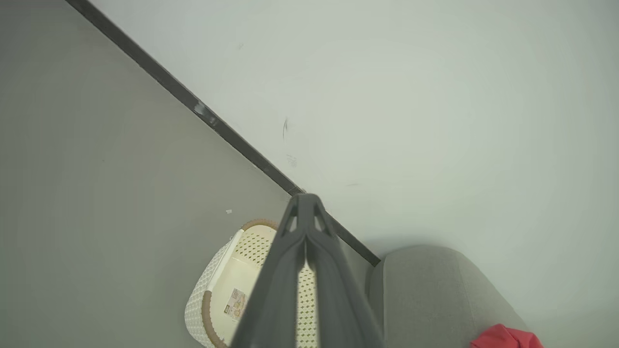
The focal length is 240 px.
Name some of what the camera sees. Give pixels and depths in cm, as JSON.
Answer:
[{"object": "seat", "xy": [425, 289], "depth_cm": 60.9}, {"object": "basket", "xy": [212, 285], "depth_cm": 33.0}]

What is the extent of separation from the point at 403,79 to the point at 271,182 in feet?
1.465

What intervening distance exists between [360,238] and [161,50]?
2.632 feet

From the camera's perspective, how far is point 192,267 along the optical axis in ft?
1.498

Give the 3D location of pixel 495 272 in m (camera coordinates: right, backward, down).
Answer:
(0.614, -0.755, 0.343)

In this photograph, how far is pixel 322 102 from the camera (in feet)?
1.798

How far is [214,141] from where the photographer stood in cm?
64.1

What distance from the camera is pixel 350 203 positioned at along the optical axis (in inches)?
28.58

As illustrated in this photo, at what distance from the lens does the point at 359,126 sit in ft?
1.845

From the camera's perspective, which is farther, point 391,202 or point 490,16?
point 391,202

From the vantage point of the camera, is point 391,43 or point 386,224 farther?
point 386,224

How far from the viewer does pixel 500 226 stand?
0.638m

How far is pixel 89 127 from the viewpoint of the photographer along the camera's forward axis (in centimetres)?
44.2

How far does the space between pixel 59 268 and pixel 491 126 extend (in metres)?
0.811

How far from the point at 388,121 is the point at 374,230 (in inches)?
15.47

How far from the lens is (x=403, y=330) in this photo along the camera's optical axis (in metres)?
0.574

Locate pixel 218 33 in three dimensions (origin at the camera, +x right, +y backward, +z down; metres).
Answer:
(-0.203, -0.505, -0.301)

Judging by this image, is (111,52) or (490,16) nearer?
(490,16)
